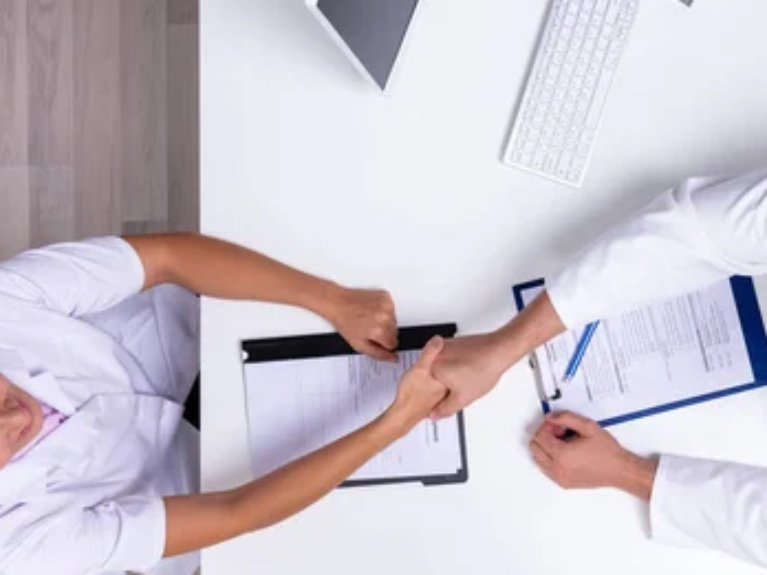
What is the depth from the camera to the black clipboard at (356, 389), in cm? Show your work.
Opposite edges: (245, 413), (463, 415)
Real span across the line of sight ≈ 34.3 cm
Span in pixels = √((463 - 245)² + (415 - 413)²) = 218 px
Focal length ≈ 920 px
Depth = focal length × real span / span in pixels = 920 × 34.3 / 218 = 144.8 cm
